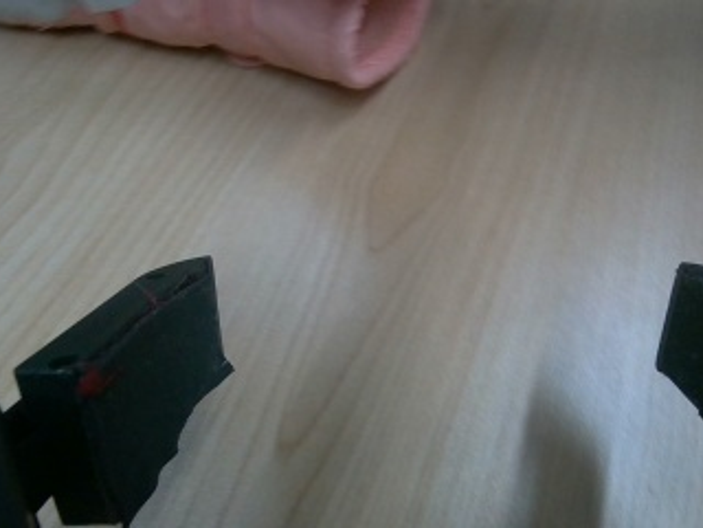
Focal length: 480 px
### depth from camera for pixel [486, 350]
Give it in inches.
It's roughly 4.9 inches from the lens.

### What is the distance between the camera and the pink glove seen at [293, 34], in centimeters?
That's 16.1 centimeters.

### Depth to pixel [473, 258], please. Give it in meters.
That's 0.138 meters.

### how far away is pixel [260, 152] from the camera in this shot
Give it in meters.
It's about 0.165 meters away.

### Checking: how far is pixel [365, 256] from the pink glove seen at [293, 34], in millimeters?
Close to 80 millimeters.

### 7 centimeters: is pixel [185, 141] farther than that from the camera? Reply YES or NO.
YES

